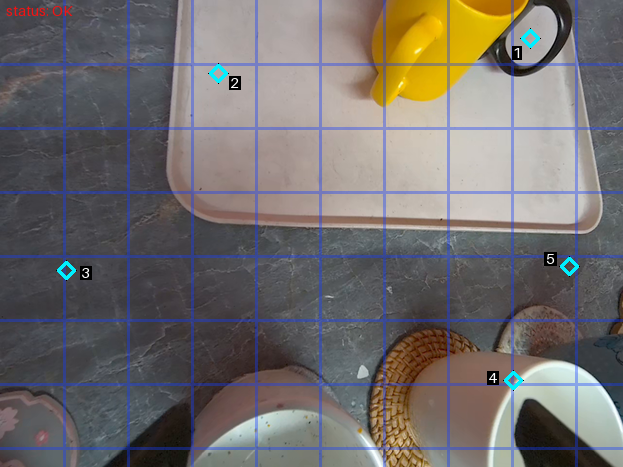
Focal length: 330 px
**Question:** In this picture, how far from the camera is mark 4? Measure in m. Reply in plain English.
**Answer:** Seen from the camera, mark 4 lies at a depth of 0.138 meters.

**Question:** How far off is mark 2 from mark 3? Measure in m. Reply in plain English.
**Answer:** Going straight from mark 3 to mark 2 covers 0.156 meters.

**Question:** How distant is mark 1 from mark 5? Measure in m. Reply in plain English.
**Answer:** The actual distance between mark 5 and mark 1 is close to 0.228 meters.

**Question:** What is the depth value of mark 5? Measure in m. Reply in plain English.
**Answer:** The range from the camera to mark 5 is 0.283 meters.

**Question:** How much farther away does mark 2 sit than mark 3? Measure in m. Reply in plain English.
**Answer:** From the viewpoint, mark 2 is farther than mark 3 by approximately 0.037 meters.

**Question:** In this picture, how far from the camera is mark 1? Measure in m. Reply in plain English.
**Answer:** Mark 1 appears at a camera distance of 0.323 meters.

